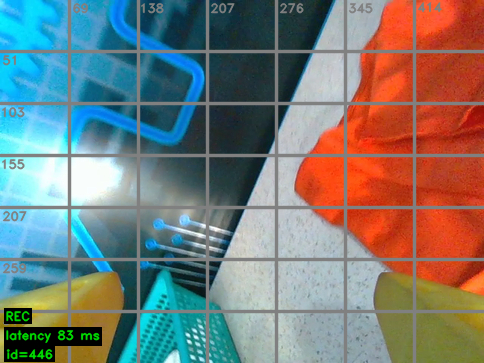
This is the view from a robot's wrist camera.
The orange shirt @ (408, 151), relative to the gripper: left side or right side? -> right
